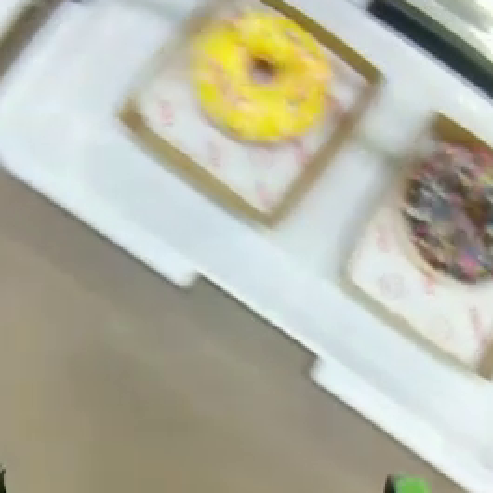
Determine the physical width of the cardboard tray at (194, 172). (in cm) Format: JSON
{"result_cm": 13.5}
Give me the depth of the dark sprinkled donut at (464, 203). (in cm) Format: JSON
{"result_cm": 41.8}
